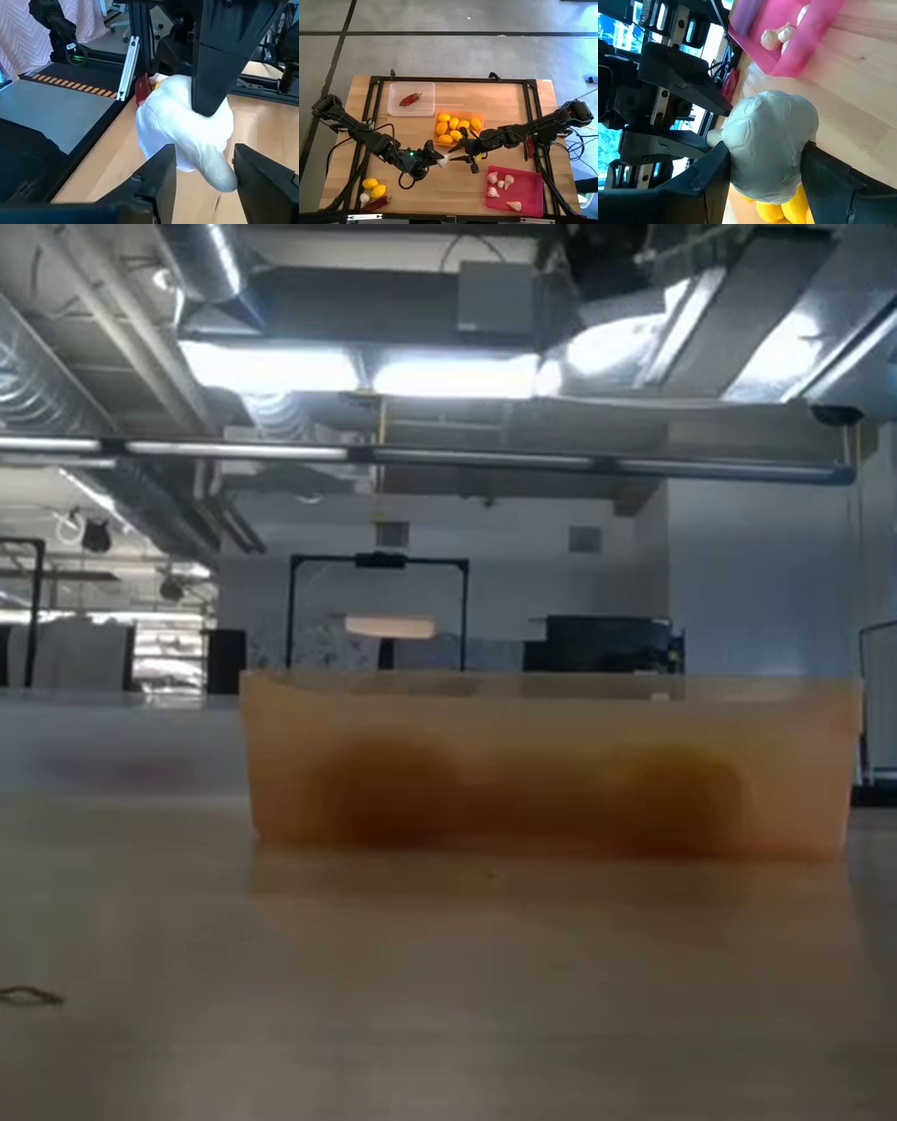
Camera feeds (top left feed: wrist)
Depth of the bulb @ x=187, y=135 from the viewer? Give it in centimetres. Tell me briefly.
From the lens, the bulb @ x=187, y=135 is about 10.8 centimetres away.
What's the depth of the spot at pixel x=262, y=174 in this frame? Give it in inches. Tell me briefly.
Relative to the camera, the spot at pixel x=262, y=174 sits at a depth of 2.7 inches.
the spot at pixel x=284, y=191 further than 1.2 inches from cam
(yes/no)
Yes.
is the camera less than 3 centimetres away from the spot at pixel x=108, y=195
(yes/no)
No.
